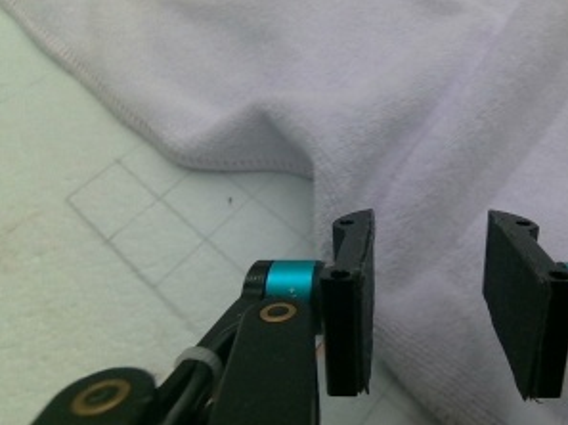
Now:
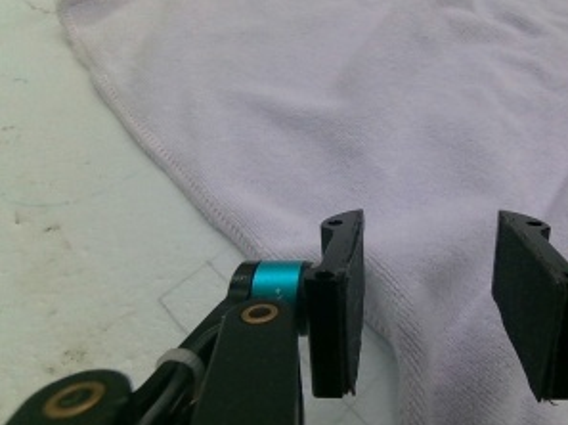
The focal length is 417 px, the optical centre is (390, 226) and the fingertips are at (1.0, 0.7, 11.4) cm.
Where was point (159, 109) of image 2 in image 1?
[61, 10]
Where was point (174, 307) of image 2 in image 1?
[82, 205]
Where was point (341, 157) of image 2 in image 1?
[255, 44]
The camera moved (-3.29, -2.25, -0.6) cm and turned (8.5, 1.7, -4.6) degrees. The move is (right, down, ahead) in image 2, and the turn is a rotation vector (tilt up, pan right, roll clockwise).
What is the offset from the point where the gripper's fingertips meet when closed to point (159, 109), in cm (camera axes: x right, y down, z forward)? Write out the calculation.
Same point in image 1: (61, 10)
Lens distortion: small
Without the rotation = (61, 10) rotated by (-8.5, -1.7, 4.6) degrees = (79, 55)
Disparity in x = 79 - 159 = -80 px
Pixels from centre = 79 - 390 = -311 px
Depth = (focal length * move right - pixels from centre * move ahead) / disparity = (417 * (-3.29) - (-311) * (-0.6)) / (-80) = (-1371.93 - 186.6) / (-80) = -1558.53 / (-80) = 19.5 cm
Right of the camera = (x - centre x) * depth / focal length = (159 - 390) * 19.5 / 417 = -10.8 cm
Down from the camera = (y - centre y) * depth / focal length = (109 - 226) * 19.5 / 417 = -5.5 cm
From the fingertips = (right, down, depth) - fingertips = (-10.8, -5.5, 19.5) - (1.0, 0.7, 11.4) = (-11.8, -6.2, 8.1) cm
Is that point where the fingertips would close? no
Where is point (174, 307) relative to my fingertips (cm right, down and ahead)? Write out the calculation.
Same point in image 1: (82, 205)
Lens distortion: small
Without the rotation = (82, 205) rotated by (-8.5, -1.7, 4.6) degrees = (63, 241)
Disparity in x = 63 - 174 = -111 px
Pixels from centre = 63 - 390 = -327 px
Depth = (focal length * move right - pixels from centre * move ahead) / disparity = (417 * (-3.29) - (-327) * (-0.6)) / (-111) = (-1371.93 - 196.2) / (-111) = -1568.13 / (-111) = 14.1 cm
Right of the camera = (x - centre x) * depth / focal length = (174 - 390) * 14.1 / 417 = -7.3 cm
Down from the camera = (y - centre y) * depth / focal length = (307 - 226) * 14.1 / 417 = 2.7 cm
From the fingertips = (right, down, depth) - fingertips = (-7.3, 2.7, 14.1) - (1.0, 0.7, 11.4) = (-8.3, 2.0, 2.7) cm
Is that point where the fingertips would close? no
